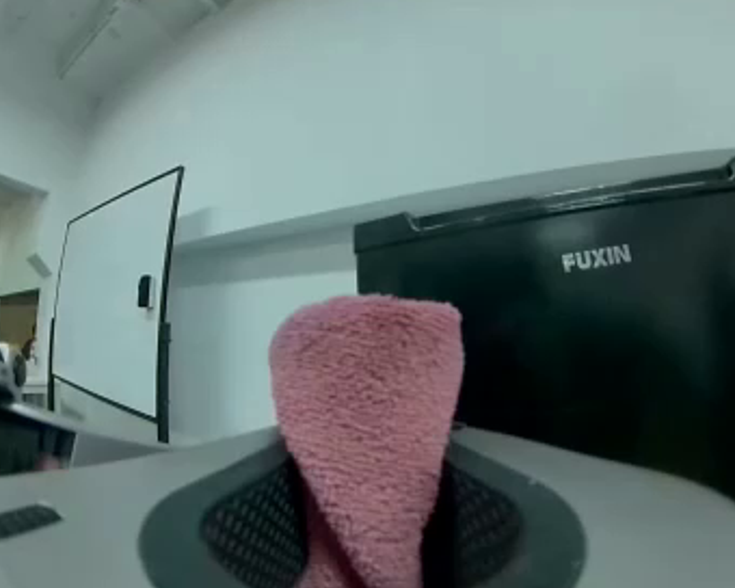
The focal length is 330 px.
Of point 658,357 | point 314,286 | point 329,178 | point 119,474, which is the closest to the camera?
point 119,474

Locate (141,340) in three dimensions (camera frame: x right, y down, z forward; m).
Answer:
(-0.751, 0.171, 0.967)

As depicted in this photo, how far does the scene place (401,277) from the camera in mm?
267

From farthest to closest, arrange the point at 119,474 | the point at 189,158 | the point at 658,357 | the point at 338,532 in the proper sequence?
the point at 189,158
the point at 658,357
the point at 338,532
the point at 119,474

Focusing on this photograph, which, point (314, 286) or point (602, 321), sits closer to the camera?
point (602, 321)

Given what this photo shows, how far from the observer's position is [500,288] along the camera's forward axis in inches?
9.14

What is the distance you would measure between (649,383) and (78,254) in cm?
200.1

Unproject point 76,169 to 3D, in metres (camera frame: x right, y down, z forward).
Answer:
(-2.310, -0.915, 1.942)

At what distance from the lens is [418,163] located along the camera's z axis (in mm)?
790

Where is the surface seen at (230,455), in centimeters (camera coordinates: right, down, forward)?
(-3.3, 4.0, 7.4)

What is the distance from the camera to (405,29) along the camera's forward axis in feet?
2.77

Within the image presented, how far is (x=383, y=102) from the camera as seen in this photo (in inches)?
33.47

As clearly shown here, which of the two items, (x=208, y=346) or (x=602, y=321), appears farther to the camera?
(x=208, y=346)

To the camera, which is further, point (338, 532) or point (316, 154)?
point (316, 154)

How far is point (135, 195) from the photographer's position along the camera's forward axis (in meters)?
1.11

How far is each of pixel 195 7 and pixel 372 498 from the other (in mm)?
2418

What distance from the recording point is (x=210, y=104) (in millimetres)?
1212

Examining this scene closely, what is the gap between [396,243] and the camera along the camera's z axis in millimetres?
270

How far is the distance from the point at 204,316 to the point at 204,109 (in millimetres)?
919

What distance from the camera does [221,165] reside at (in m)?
1.11

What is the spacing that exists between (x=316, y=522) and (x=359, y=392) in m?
0.04

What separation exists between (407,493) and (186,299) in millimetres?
1465

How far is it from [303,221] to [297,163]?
19.2 cm
